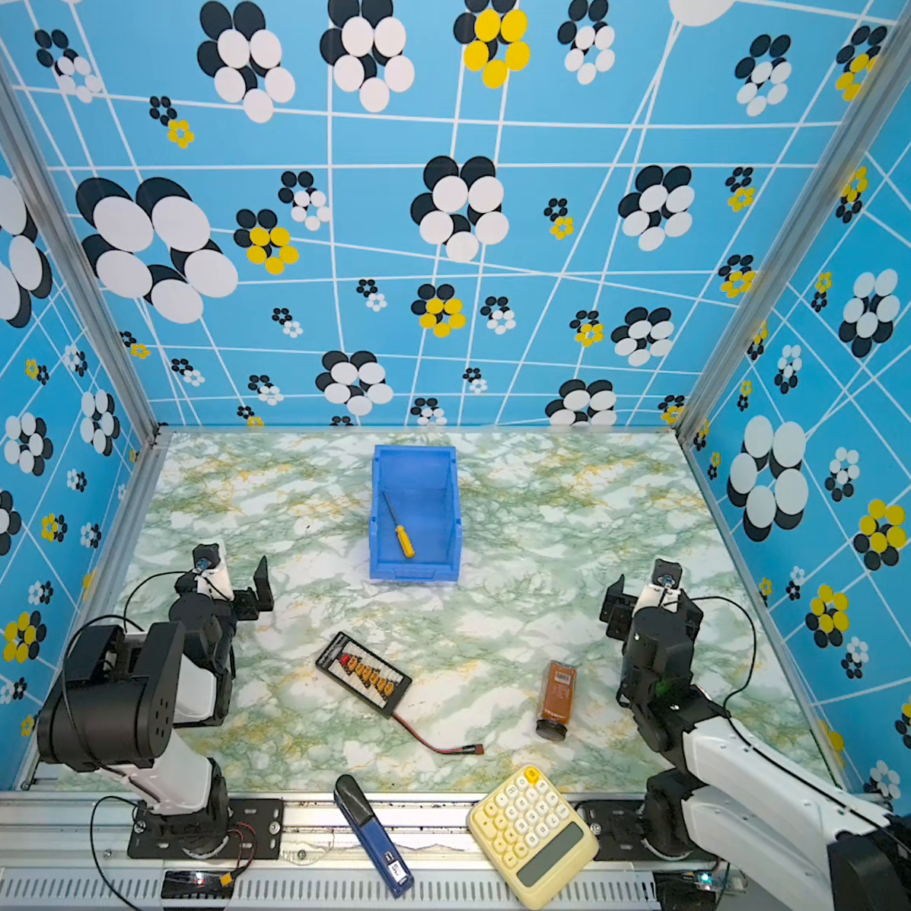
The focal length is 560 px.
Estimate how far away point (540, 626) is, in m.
0.94
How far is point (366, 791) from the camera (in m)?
0.78
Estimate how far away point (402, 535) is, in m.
1.03
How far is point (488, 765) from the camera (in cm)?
80.6
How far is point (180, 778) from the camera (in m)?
0.59
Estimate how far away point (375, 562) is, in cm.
93.6
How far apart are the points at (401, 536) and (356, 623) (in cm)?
18.1
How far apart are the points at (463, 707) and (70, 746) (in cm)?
56.6
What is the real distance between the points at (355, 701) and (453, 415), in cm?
65.3
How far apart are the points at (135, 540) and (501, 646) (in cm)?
69.4
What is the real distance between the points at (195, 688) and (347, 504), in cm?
51.9
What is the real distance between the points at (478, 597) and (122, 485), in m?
0.76
